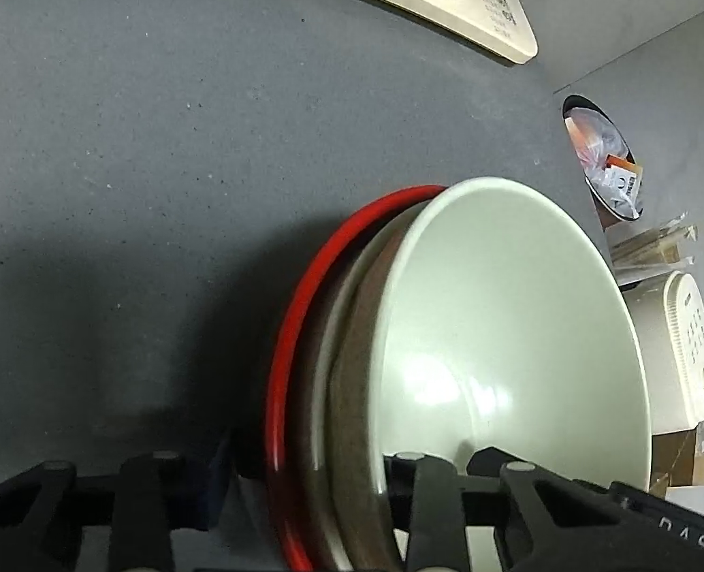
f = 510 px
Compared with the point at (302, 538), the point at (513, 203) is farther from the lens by 5 centimeters.
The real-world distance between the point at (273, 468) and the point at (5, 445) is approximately 10 centimeters.
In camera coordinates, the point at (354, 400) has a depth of 10 centimeters.
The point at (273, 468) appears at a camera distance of 11 centimeters.
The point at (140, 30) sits 21 centimeters from the camera.
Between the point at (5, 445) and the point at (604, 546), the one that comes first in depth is the point at (604, 546).
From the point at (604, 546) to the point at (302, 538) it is 7 centimeters.
